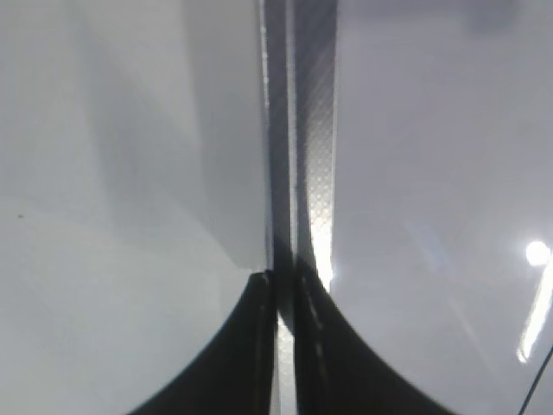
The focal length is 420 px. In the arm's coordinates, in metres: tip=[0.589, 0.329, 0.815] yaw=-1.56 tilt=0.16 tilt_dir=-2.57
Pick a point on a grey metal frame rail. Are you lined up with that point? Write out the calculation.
Grey metal frame rail: at (302, 130)
Where the gripper would land: (281, 284)
Error right in the picture ≈ 0.005 m
Error up in the picture ≈ 0.052 m
Picture right, in the arm's axes = (cos(yaw), sin(yaw)) = (cos(-1.56), sin(-1.56)) = (0.011, -1.000)
Picture up, in the arm's axes = (-sin(yaw), cos(yaw)) = (1.000, 0.011)
Move = error right × picture right + error up × picture up = 0.005 × (0.011, -1.000) + 0.052 × (1.000, 0.011) = (0.052, -0.004) m
Target = tip + move = (0.589, 0.329) + (0.052, -0.004) = (0.641, 0.325) m
Length of the move = √(0.052² + (-0.004)²) = 0.052 m
Lined up (within 0.02 m)? 0.052 ≥ 0.02, so no
